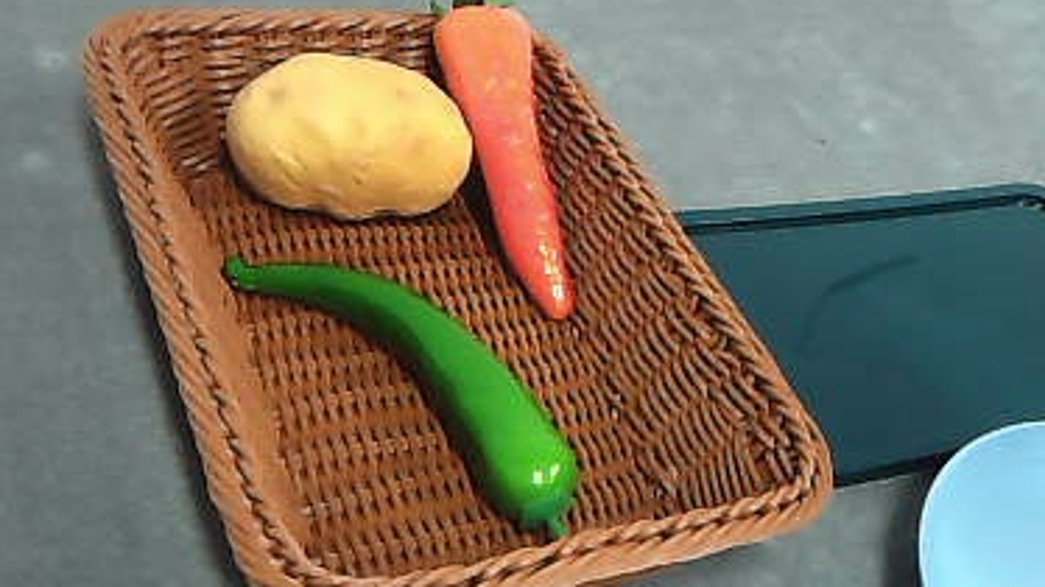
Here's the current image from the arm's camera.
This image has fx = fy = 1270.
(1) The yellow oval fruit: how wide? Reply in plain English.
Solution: About 6.1 centimeters.
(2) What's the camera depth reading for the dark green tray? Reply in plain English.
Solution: 60.6 centimeters, roughly.
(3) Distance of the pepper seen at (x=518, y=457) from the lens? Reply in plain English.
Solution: I'd estimate 41.8 centimeters.
